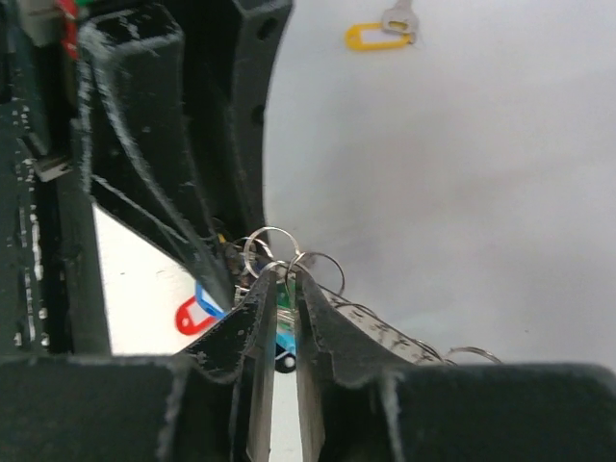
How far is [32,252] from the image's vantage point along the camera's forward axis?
10.91 inches

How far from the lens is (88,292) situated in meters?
0.283

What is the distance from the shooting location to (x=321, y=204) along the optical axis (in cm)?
28.5

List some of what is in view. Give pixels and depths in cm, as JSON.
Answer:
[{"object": "yellow-orange key", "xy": [376, 35], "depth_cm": 31.3}]

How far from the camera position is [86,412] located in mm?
30

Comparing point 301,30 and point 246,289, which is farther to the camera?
point 301,30

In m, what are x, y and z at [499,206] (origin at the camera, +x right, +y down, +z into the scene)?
(0.128, -0.017, 0.284)

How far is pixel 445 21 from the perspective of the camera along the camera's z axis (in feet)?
1.037

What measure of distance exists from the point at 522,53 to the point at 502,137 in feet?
0.230

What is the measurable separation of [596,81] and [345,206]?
204mm

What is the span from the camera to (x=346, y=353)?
0.078 metres

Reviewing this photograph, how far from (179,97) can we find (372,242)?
0.185 meters

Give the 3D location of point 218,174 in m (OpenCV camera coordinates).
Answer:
(-0.034, -0.022, 0.158)

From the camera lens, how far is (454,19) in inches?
12.46

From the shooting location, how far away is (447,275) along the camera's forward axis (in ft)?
0.897

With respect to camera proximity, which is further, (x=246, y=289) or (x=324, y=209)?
(x=324, y=209)

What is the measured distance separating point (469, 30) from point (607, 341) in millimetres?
235

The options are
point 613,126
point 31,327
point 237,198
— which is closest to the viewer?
point 237,198
